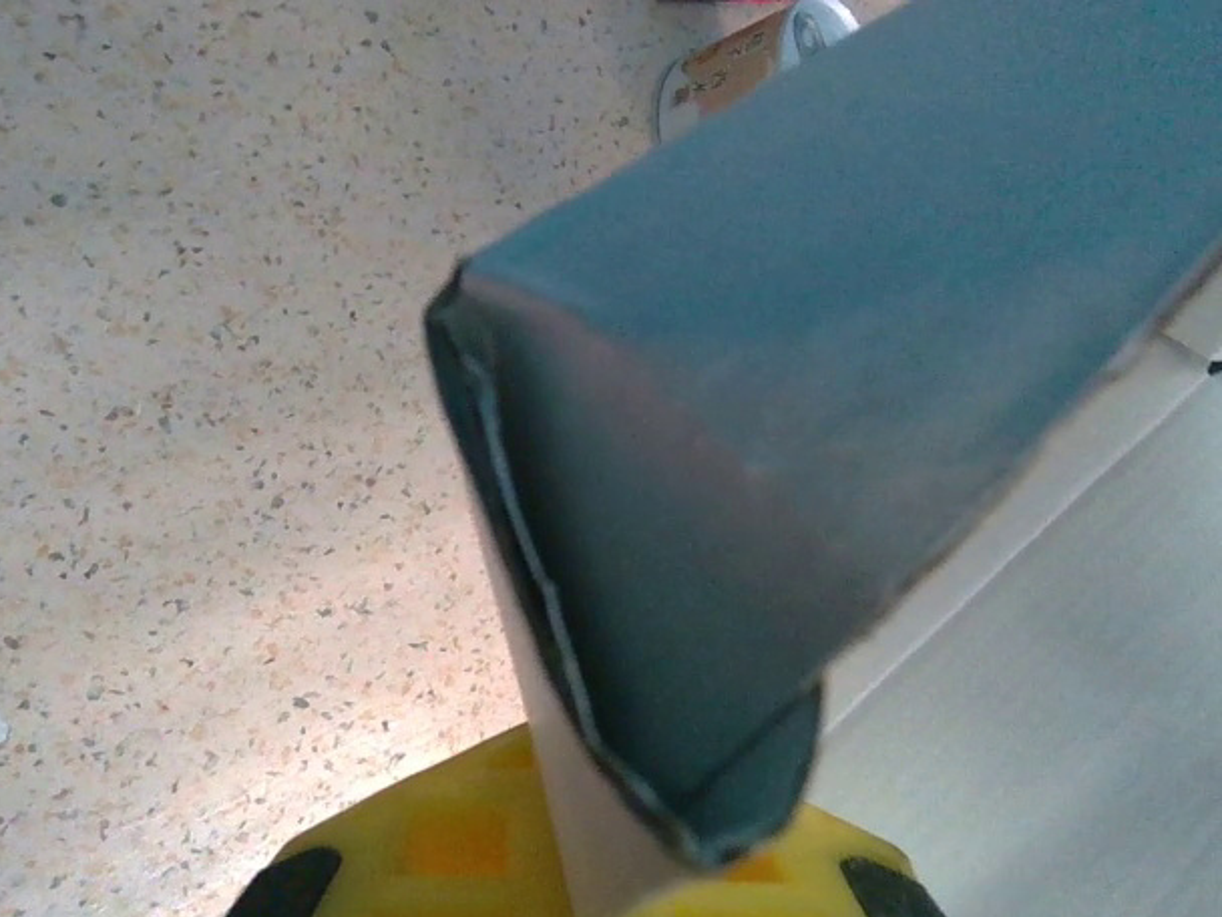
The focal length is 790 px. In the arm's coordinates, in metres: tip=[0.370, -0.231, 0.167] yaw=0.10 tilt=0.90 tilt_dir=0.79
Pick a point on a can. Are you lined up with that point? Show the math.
Can: pixel (710, 79)
Spot straight below the gripper: (191, 632)
Offset right in the image ~ 0.171 m
Offset up in the image ~ 0.199 m
Image right, in the arm's axes = (cos(yaw), sin(yaw)) = (cos(0.10), sin(0.10)) = (0.995, 0.100)
Image up, in the arm's axes = (-sin(yaw), cos(yaw)) = (-0.100, 0.995)
Move = offset right * image right + offset up * image up = 0.171 * (0.995, 0.100) + 0.199 * (-0.100, 0.995) = (0.150, 0.215) m
Target = tip + move = (0.370, -0.231) + (0.150, 0.215) = (0.520, -0.016) m
Distance to move = sqrt(0.150**2 + 0.215**2) = 0.262 m
Lined up (within 0.02 m)? 0.262 >= 0.02, so no
